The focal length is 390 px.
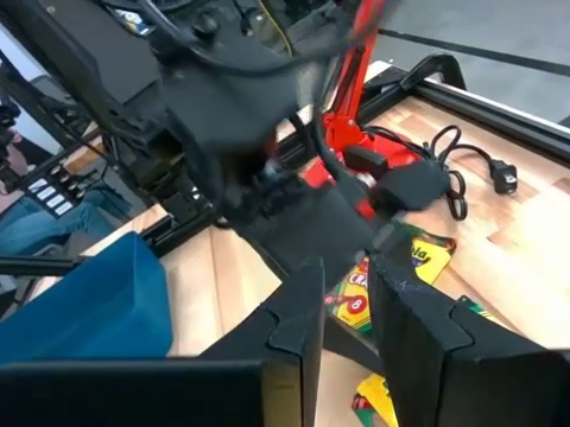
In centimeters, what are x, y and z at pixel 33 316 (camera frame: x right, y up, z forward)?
(-33.0, -13.6, 53.5)

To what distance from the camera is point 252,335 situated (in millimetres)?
65

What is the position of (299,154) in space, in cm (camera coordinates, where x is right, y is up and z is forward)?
(2.3, 8.6, 56.4)

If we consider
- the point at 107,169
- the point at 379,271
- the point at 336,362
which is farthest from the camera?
the point at 107,169

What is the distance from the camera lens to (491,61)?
218.3 centimetres

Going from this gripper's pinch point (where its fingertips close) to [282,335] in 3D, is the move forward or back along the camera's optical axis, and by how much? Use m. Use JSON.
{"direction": "back", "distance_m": 0.044}

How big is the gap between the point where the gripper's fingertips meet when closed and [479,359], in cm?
5.6

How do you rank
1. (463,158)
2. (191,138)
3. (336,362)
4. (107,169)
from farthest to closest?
(107,169), (463,158), (336,362), (191,138)

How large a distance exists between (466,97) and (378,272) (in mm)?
430

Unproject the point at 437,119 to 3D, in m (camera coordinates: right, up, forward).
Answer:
(0.193, 0.119, 0.473)

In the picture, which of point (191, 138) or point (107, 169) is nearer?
point (191, 138)

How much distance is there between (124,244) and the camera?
0.528 meters

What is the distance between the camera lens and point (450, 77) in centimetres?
51.8

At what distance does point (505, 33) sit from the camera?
2.323 meters

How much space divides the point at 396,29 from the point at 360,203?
3.762 m

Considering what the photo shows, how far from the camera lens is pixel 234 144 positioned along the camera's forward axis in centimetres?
18.0

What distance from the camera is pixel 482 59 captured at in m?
2.238

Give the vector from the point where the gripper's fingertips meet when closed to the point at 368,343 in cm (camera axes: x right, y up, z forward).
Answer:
(3.4, -6.4, 13.1)

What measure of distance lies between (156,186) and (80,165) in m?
1.213

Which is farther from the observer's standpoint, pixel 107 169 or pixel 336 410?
pixel 107 169

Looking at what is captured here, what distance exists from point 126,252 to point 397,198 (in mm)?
412

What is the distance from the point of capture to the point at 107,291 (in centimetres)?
54.5

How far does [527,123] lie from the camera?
0.364 meters

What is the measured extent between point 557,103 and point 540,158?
5.503 ft

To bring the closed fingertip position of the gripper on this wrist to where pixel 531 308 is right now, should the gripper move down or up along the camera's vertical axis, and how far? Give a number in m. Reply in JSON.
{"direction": "down", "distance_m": 0.048}

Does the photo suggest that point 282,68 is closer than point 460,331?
No

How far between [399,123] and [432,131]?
60 millimetres
